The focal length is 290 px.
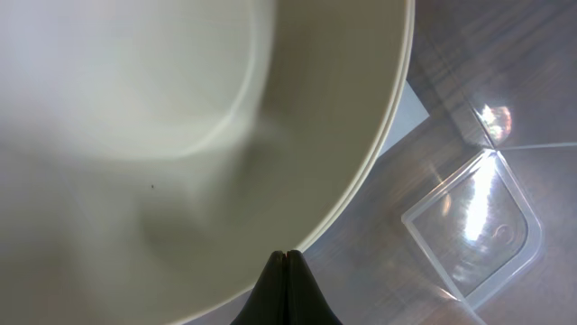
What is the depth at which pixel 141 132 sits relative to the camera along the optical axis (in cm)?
13.5

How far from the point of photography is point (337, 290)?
0.556ft

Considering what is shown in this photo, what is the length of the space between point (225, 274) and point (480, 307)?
17.2cm

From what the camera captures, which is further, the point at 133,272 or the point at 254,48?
the point at 254,48

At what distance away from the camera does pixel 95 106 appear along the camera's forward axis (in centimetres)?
12.7

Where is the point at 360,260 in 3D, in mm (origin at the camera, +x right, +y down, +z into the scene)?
(41, 56, 169)

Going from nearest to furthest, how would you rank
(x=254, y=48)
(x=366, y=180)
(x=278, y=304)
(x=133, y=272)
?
(x=278, y=304) → (x=133, y=272) → (x=254, y=48) → (x=366, y=180)

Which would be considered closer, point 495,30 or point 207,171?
point 207,171

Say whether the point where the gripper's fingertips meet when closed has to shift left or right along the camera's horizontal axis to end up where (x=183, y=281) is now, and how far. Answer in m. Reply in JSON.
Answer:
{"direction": "left", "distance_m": 0.040}

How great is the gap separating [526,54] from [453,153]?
0.07 meters

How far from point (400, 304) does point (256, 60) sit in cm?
16.3

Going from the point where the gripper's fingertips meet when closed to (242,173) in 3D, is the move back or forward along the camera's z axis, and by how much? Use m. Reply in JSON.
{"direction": "forward", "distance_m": 0.043}

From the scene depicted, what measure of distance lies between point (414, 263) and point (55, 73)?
0.20 m

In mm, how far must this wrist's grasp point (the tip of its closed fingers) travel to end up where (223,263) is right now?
33

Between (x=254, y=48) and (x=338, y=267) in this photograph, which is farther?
(x=338, y=267)

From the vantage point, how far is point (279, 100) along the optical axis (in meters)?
0.14

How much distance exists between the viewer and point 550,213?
186 mm

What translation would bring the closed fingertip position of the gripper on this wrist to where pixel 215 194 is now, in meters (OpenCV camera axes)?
(-0.034, -0.019, 0.040)

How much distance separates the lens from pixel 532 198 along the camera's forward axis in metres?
0.18

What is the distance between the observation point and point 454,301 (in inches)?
7.15

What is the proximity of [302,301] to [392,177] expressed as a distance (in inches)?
4.75

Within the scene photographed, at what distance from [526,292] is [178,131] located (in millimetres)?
235

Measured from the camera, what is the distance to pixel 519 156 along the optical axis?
178mm

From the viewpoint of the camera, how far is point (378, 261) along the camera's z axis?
0.562ft

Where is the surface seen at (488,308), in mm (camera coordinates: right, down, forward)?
(128, 93, 186)

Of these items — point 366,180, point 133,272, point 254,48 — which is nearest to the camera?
point 133,272

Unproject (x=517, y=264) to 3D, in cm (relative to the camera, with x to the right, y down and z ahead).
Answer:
(14.7, 6.5, 18.6)
